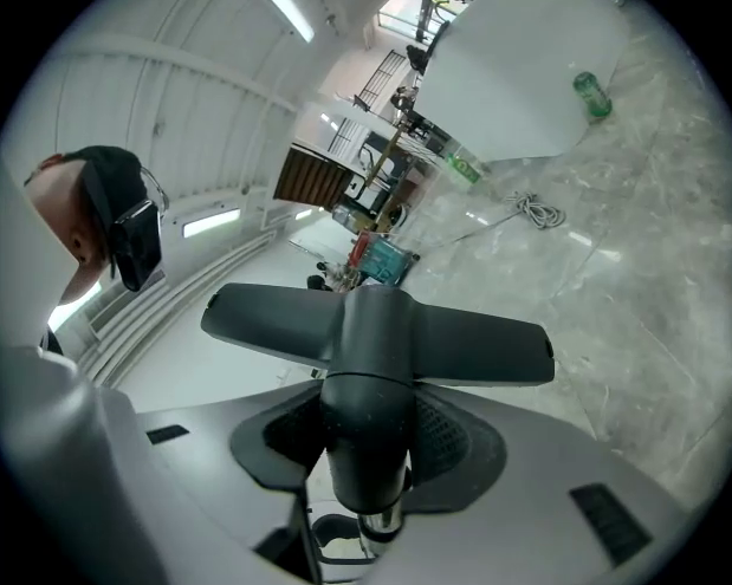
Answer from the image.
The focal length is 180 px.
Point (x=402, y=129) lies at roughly 187.9 cm from the camera.
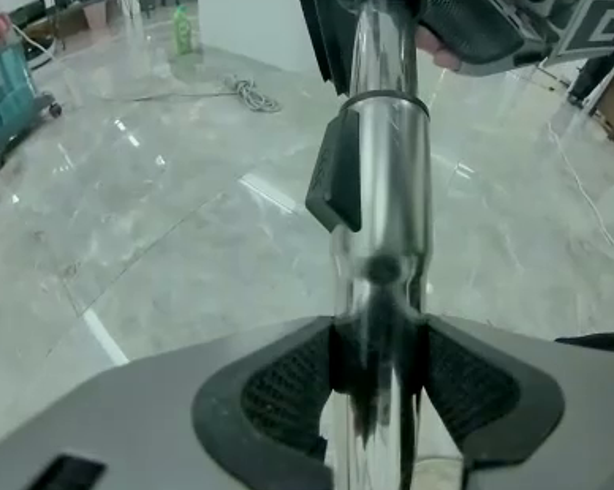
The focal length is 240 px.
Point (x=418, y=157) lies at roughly 9.6 cm from the camera.
